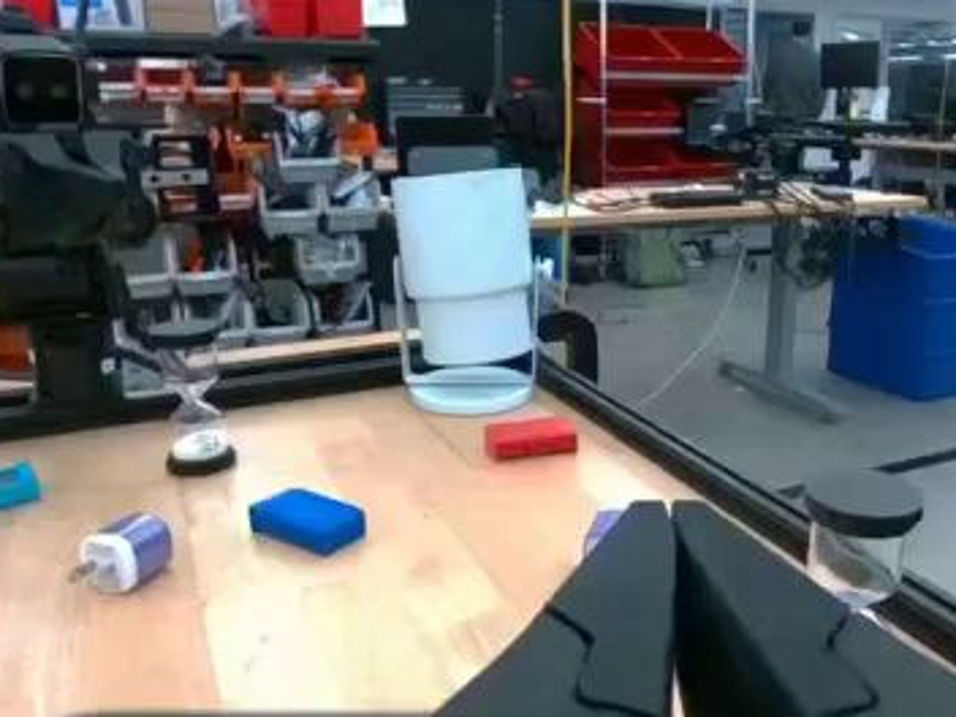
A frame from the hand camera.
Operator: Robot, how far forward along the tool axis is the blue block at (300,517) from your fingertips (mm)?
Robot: About 348 millimeters.
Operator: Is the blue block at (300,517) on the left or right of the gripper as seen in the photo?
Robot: left
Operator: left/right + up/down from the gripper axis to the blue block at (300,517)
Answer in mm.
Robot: 173 millimeters to the left; 194 millimeters down.
